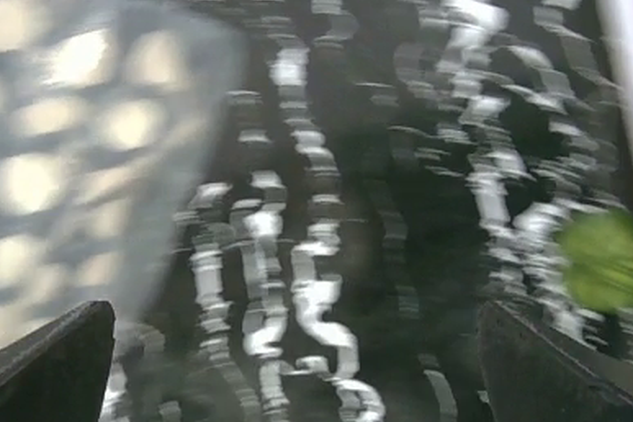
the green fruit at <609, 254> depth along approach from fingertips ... 12.7 centimetres.
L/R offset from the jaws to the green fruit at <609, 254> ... Right by 16.4 centimetres.
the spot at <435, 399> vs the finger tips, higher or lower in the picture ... Lower.
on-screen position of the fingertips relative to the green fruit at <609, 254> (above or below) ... Below.
